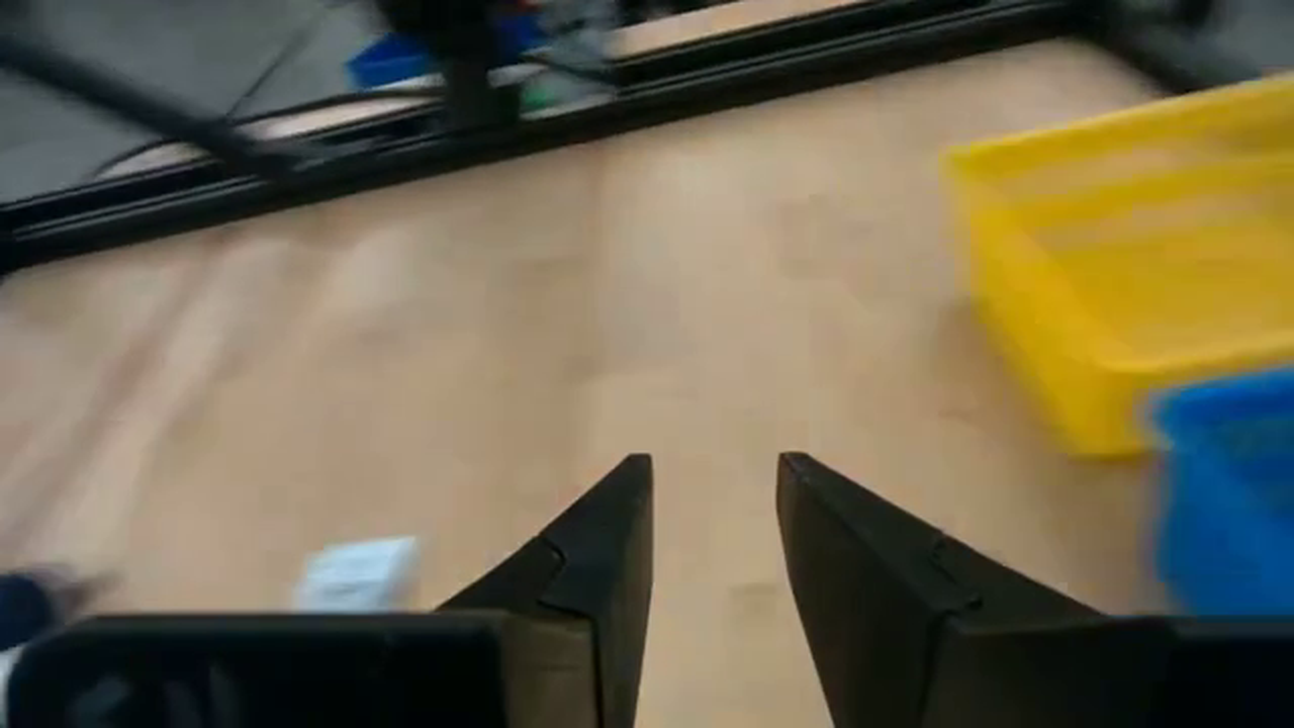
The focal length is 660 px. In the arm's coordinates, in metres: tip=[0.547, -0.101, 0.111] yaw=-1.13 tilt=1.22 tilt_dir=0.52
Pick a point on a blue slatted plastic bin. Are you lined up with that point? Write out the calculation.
Blue slatted plastic bin: at (1224, 421)
Going straight down, the gripper lands at: (765, 717)
Gap right in the image ~ 0.115 m
Gap up in the image ~ 0.036 m
Image right, in the arm's axes = (cos(yaw), sin(yaw)) = (cos(-1.13), sin(-1.13)) = (0.427, -0.904)
Image up, in the arm's axes = (-sin(yaw), cos(yaw)) = (0.904, 0.427)
Move = gap right * image right + gap up * image up = 0.115 * (0.427, -0.904) + 0.036 * (0.904, 0.427) = (0.082, -0.089) m
Goal = tip + move = (0.547, -0.101) + (0.082, -0.089) = (0.629, -0.190) m
Length of the move = sqrt(0.082**2 + (-0.089)**2) = 0.121 m
Lined up (within 0.02 m)? 0.121 >= 0.02, so no
